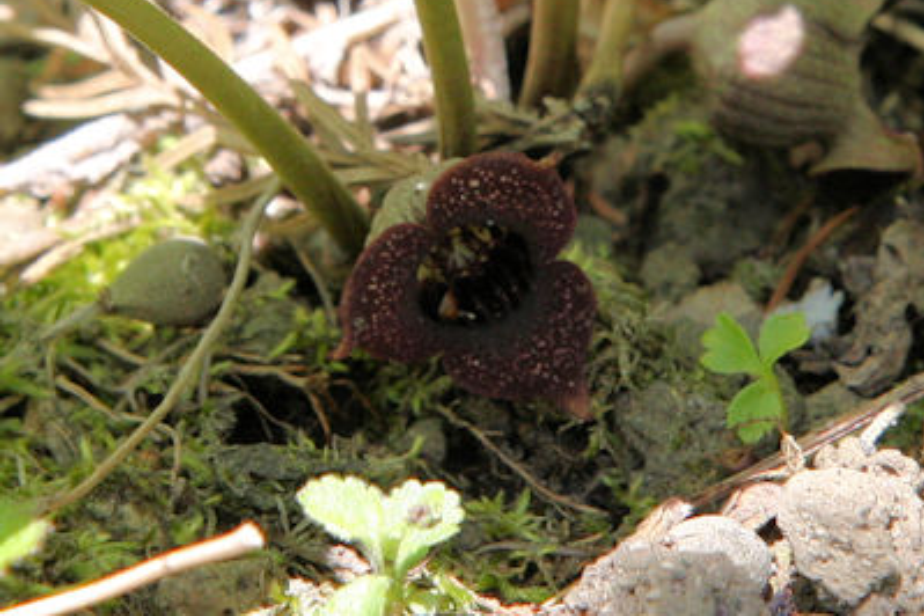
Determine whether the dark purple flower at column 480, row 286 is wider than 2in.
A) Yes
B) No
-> B
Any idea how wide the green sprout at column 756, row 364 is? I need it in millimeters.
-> 13mm
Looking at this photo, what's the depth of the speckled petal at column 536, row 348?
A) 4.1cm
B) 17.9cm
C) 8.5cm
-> B
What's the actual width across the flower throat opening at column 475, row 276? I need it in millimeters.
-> 11mm
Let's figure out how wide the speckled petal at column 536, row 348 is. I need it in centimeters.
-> 1.6cm
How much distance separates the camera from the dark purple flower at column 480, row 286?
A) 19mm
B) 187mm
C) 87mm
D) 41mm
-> B
